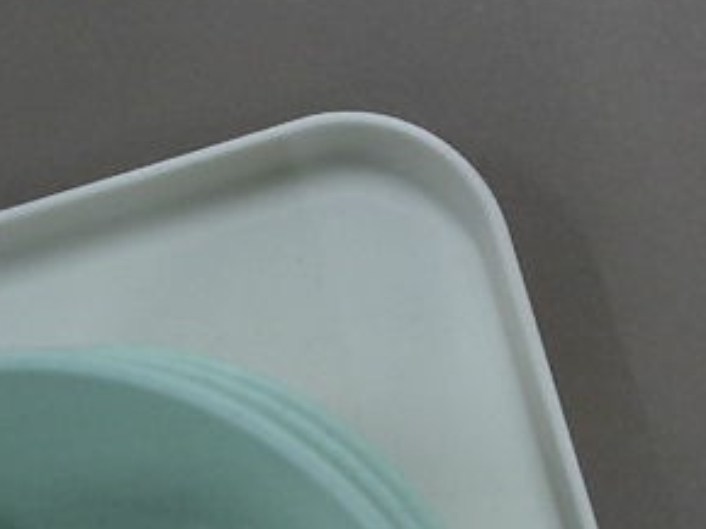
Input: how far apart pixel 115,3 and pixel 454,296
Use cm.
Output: 10.1
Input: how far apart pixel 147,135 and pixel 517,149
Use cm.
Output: 8.2
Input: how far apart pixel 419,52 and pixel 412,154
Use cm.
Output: 2.6
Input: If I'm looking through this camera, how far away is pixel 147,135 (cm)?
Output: 25.2
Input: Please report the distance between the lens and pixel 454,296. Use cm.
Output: 23.5
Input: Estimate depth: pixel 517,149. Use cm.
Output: 23.9
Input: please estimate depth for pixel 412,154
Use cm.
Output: 23.4
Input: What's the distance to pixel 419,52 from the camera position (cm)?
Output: 24.4
